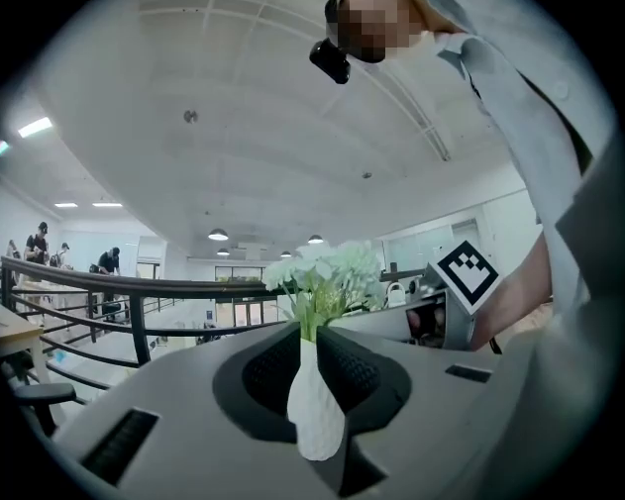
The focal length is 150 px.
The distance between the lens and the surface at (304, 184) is 3.95 m.
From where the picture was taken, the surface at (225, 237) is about 3.58 m away.
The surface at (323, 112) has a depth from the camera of 1.95 m.
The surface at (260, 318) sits 7.44 m from the camera.
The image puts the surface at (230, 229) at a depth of 5.76 m.
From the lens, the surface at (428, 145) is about 2.33 m away.
